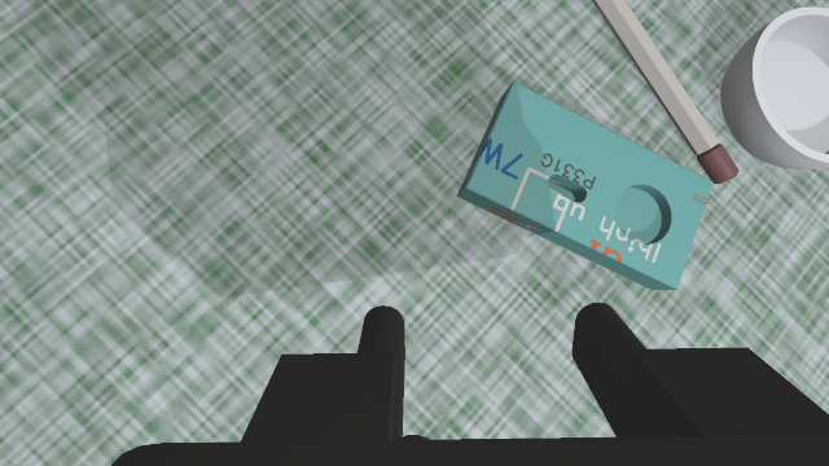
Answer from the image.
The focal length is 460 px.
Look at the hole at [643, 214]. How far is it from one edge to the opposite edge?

About 0.02m

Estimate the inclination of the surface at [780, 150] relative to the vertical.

About 4°

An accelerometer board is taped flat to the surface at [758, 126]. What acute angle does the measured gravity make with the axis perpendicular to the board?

About 87°

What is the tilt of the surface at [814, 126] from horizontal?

About 0°

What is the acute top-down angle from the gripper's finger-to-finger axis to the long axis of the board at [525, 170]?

About 25°

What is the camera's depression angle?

About 79°

